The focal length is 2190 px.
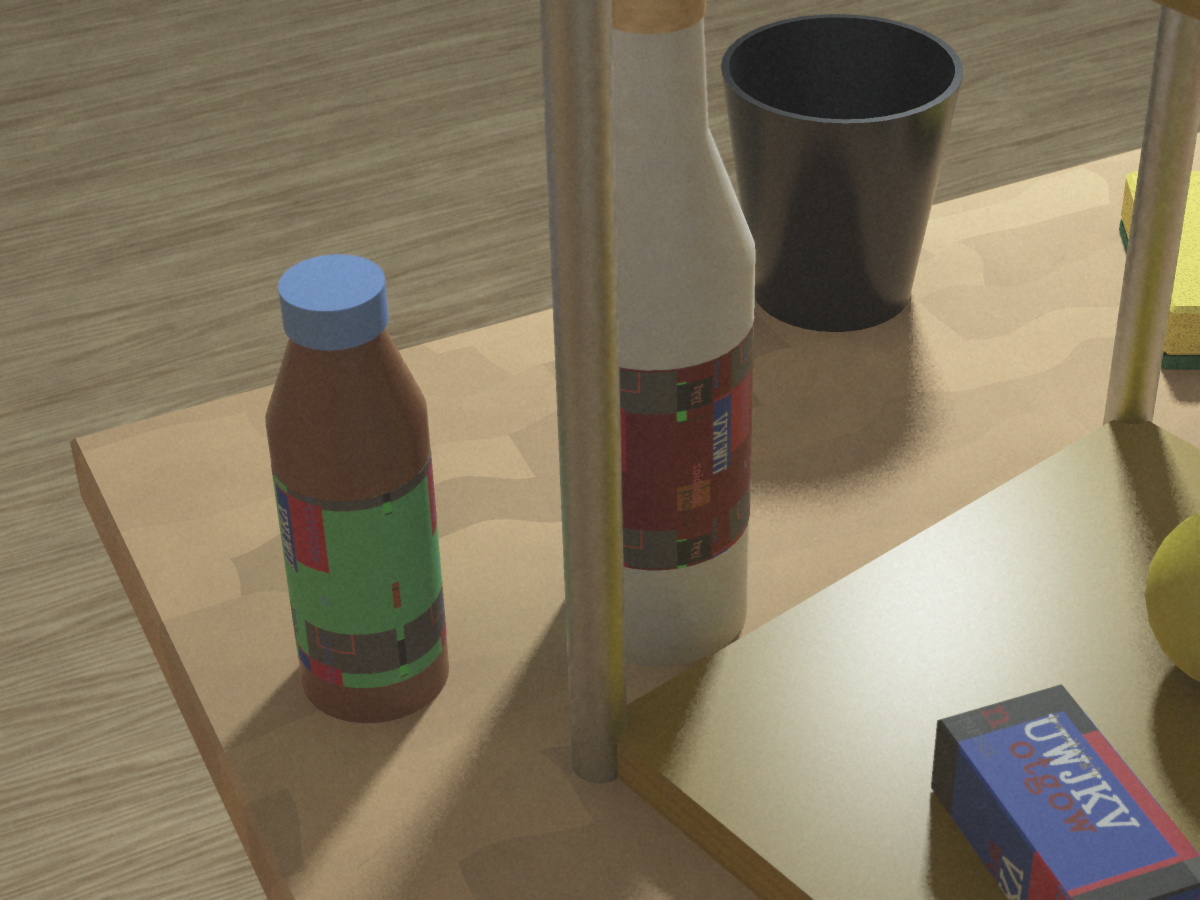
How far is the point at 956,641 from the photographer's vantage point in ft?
2.242

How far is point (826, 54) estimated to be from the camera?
0.865 meters

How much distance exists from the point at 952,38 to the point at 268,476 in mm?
1794

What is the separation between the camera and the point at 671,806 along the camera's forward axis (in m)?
0.643

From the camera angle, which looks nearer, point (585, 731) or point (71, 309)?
point (585, 731)

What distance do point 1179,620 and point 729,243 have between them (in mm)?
171

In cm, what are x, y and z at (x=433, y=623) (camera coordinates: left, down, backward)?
(5.2, 5.4, -67.8)

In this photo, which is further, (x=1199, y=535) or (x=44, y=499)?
(x=44, y=499)

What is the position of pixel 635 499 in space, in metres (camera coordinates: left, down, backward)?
(-0.011, 0.015, -0.664)

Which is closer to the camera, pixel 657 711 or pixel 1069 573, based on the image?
pixel 657 711

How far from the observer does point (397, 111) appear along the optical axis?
2.334m

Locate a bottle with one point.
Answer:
(679, 344)

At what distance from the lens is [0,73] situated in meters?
2.428

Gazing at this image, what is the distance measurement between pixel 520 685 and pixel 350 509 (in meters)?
0.097

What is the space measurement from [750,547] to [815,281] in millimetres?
137

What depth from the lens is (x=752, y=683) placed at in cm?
67.0

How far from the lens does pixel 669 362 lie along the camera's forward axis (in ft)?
2.079

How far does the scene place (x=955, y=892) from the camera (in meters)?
0.600
